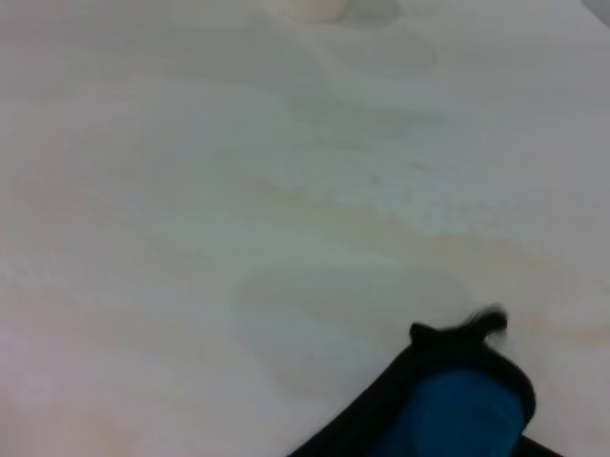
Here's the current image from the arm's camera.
The camera is separated from pixel <504, 341> by 226 mm.
Along the camera's viewing axis, pixel <2, 209> is 235 mm out.
Pixel <505, 311> appears at a camera distance of 235 mm.
Along the camera's viewing axis, pixel <511, 347> is 224 mm out.
A string stretched from pixel <2, 209> to pixel <505, 311> would measure 207 mm.
